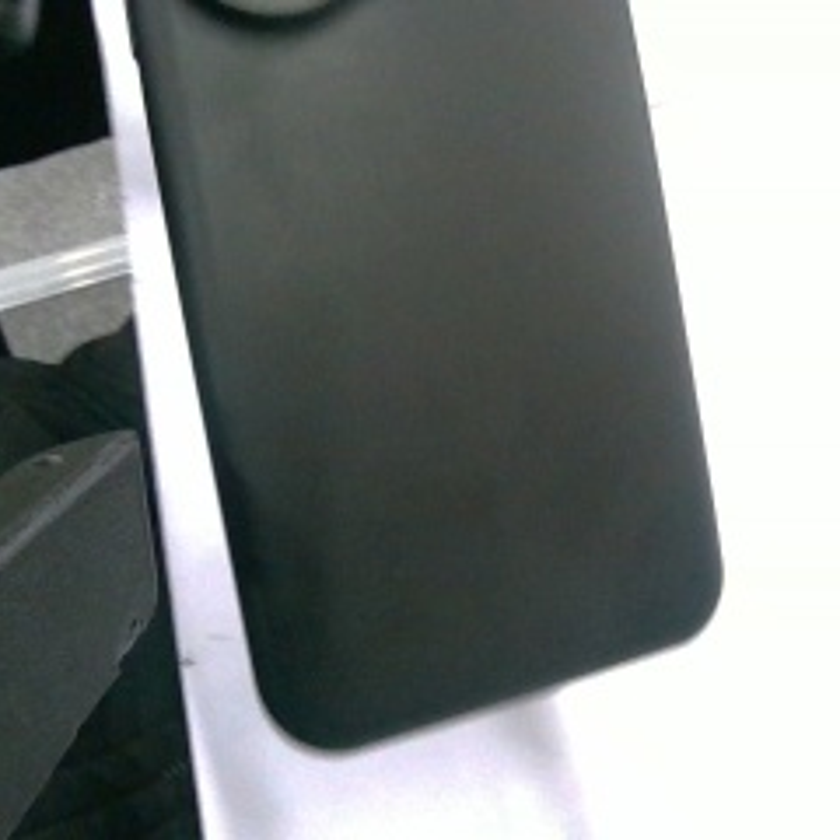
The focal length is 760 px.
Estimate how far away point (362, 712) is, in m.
0.092
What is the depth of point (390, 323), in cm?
9.4
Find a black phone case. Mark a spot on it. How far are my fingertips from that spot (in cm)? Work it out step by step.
Where the fingertips would meet: at (513, 463), depth ≈ 11.2 cm
Black phone case: at (411, 183), depth ≈ 9.5 cm
Forward = object depth − fingertip depth = 9.5 − 11.2 = -1.7 cm
Right of the fingertips ≈ -1.4 cm
Down from the fingertips ≈ -3.6 cm
Total distance = √(forward² + right² + down²) = √((-1.7)² + (-1.4)² + (-3.6)²) = 4.2 cm
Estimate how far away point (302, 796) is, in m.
0.177
